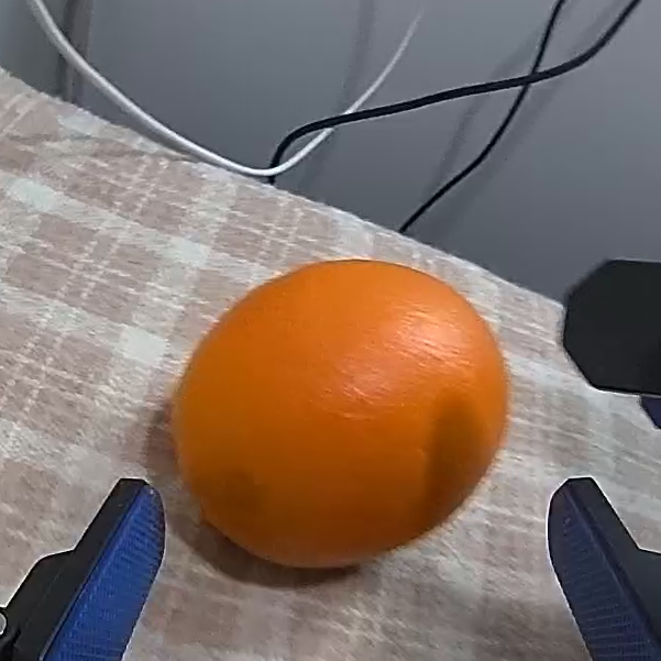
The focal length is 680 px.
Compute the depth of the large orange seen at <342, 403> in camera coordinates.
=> 11.9 centimetres.
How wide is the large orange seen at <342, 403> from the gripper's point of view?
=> 6.8 centimetres.
